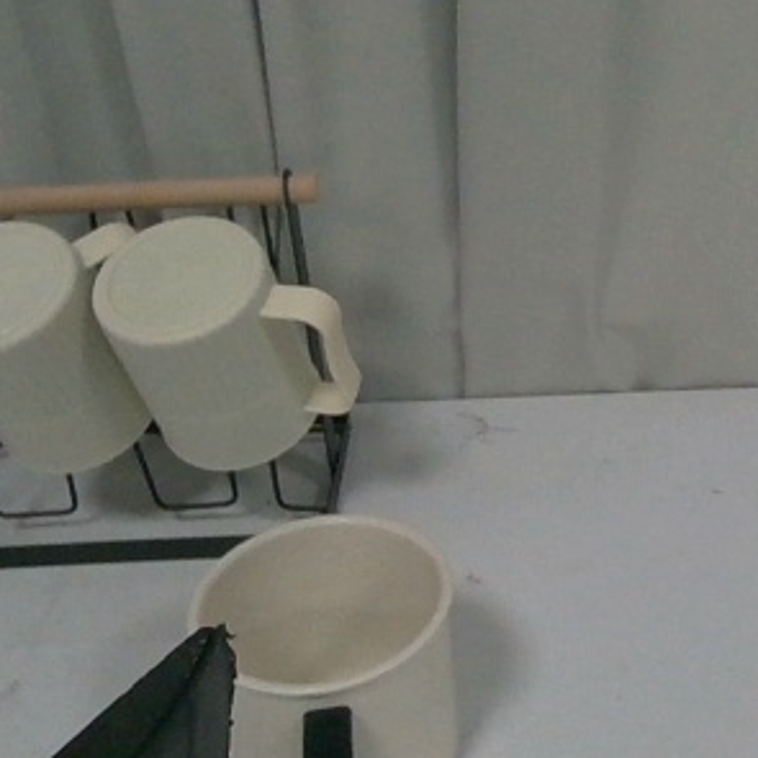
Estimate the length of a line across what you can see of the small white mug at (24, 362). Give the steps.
Real span ≈ 11.5 cm
Endpoints: (11, 221), (35, 467)
Apparent span = √((35 - 11)² + (467 - 221)²) = 247 px
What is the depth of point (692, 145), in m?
0.543
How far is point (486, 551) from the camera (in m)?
0.527
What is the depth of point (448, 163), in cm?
54.6
